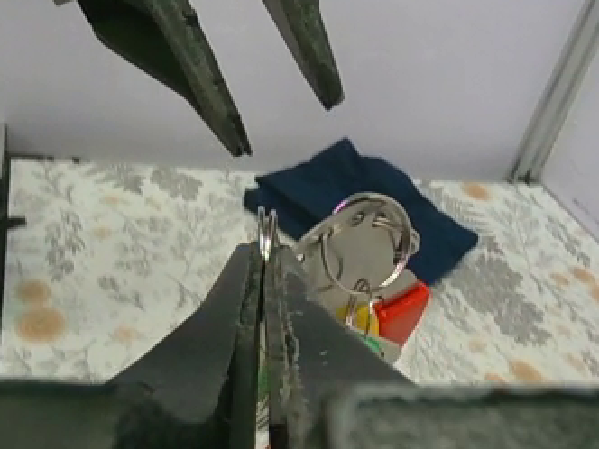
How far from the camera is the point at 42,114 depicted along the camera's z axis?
800 mm

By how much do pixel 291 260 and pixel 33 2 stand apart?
2.278 feet

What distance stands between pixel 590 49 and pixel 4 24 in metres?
0.74

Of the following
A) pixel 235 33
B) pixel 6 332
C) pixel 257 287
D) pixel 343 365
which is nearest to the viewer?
pixel 343 365

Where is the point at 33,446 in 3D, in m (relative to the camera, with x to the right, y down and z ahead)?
(-0.012, 0.010, 0.033)

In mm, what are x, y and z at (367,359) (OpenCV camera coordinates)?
(8, 17, 89)

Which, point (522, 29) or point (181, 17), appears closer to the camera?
point (181, 17)

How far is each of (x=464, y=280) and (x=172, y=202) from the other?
0.32 m

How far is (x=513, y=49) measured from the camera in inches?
36.82

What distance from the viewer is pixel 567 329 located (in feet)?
2.45

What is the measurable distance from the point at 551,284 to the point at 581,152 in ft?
0.84

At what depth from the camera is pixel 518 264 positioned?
825 millimetres

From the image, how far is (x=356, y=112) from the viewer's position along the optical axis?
3.027ft

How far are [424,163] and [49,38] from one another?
53.3 centimetres

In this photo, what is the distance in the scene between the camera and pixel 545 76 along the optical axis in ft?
3.21

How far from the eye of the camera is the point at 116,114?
2.710 ft

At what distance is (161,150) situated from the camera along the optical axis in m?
0.87

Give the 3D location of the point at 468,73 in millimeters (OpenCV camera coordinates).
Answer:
(224, -203, 937)

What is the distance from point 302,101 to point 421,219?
226 mm

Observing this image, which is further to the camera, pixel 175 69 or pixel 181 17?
pixel 175 69

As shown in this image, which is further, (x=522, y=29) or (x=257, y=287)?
(x=522, y=29)

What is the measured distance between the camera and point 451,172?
3.388 feet

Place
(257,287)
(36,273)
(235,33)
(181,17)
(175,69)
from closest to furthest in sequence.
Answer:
(257,287) < (181,17) < (175,69) < (36,273) < (235,33)
